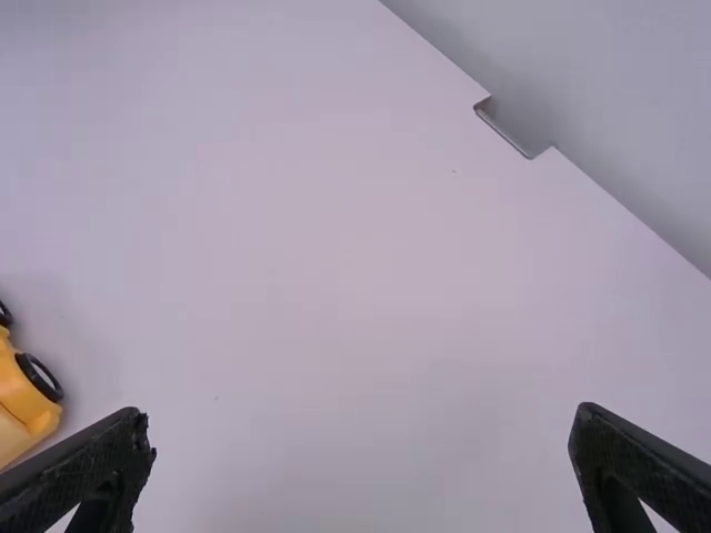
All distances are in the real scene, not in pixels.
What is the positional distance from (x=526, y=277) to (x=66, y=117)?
0.317 meters

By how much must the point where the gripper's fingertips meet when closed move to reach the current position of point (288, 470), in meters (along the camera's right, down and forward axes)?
(-0.033, 0.060, 0.111)

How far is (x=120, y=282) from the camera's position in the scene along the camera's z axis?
0.236 metres

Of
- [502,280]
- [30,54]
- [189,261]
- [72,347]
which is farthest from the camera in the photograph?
[30,54]

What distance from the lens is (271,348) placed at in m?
0.232

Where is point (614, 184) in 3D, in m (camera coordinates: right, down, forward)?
(0.205, -0.069, 0.344)

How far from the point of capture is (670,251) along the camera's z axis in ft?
1.031

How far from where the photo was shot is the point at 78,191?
25.7 centimetres

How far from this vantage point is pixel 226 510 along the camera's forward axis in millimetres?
194

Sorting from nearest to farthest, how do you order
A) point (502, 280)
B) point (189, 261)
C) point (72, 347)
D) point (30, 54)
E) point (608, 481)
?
point (608, 481)
point (72, 347)
point (189, 261)
point (502, 280)
point (30, 54)

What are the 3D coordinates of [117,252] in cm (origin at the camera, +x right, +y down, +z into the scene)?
(-13.5, -1.1, 24.3)

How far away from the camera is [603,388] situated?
0.830 feet

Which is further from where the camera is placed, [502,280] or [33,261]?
[502,280]

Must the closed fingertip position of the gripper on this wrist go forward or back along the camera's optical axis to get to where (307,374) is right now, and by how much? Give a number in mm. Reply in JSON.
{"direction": "forward", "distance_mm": 134}

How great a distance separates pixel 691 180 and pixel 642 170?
3.2cm

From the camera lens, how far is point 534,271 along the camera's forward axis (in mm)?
285

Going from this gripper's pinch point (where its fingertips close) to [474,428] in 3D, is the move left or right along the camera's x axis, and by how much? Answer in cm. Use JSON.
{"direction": "right", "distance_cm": 6.2}

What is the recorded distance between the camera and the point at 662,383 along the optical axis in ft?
0.855

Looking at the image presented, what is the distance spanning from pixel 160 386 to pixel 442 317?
15.7 cm

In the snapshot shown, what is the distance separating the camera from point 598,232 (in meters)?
0.311

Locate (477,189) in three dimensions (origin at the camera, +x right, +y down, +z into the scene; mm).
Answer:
(86, -59, 311)

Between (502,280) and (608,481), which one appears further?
(502,280)

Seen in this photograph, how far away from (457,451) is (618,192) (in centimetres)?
25.2

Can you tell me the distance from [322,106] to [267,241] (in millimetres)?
125

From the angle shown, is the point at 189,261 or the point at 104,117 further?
the point at 104,117

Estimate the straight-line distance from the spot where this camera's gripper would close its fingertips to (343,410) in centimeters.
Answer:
13.4

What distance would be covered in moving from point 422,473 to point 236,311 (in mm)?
128
